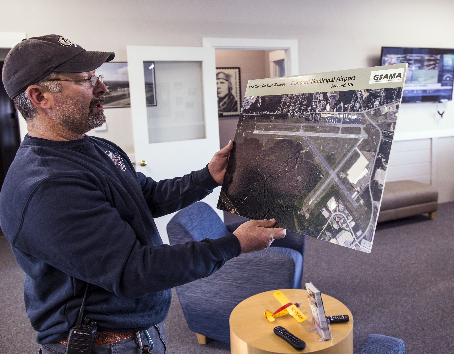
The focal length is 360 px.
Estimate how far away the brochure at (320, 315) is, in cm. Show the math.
Edges: (308, 282), (325, 340)
Actual size across the view ≈ 24.4 cm
Size in pixels = √((325 − 308)² + (340 − 282)²) = 60 px
Distance = focal length × actual size / size in pixels = 360 × 24.4 / 60 = 146.4 cm
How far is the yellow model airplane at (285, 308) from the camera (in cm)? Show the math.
Edges: (264, 314), (304, 315)
Actual size across the view ≈ 18.2 cm
Size in pixels = √((304 − 264)² + (315 − 314)²) = 40 px
Distance = focal length × actual size / size in pixels = 360 × 18.2 / 40 = 163.8 cm
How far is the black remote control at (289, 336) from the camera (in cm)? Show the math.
Edges: (274, 327), (304, 348)
Actual size across the view ≈ 14.8 cm
Size in pixels = √((304 − 274)² + (348 − 327)²) = 37 px
Distance = focal length × actual size / size in pixels = 360 × 14.8 / 37 = 144.0 cm
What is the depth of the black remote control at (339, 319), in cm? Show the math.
Edges: (327, 319), (349, 317)
Actual size across the view ≈ 9.6 cm
Size in pixels = √((349 − 327)² + (319 − 317)²) = 22 px
Distance = focal length × actual size / size in pixels = 360 × 9.6 / 22 = 157.1 cm
